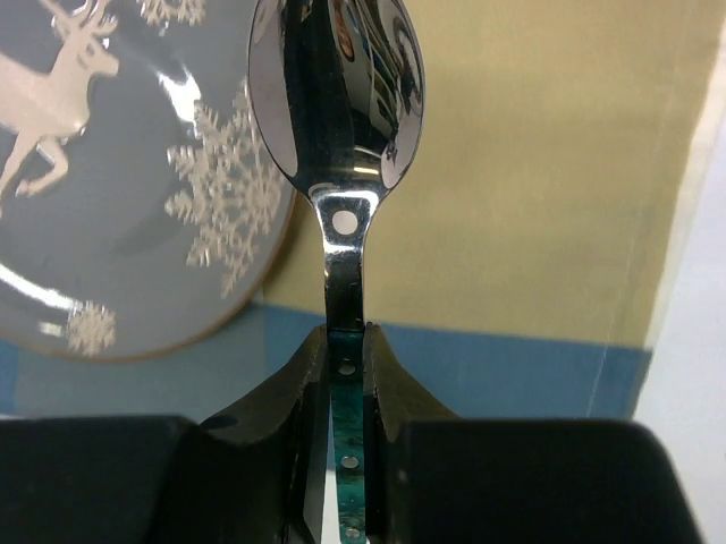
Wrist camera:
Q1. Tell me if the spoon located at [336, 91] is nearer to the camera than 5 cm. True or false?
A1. False

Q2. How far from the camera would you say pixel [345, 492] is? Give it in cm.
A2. Roughly 12.2 cm.

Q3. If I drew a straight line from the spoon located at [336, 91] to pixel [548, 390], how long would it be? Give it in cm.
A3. That's roughly 17.9 cm.

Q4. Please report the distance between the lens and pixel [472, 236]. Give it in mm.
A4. Somewhere near 202 mm.

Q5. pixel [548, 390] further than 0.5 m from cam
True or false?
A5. False

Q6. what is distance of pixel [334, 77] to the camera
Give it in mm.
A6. Around 103 mm.

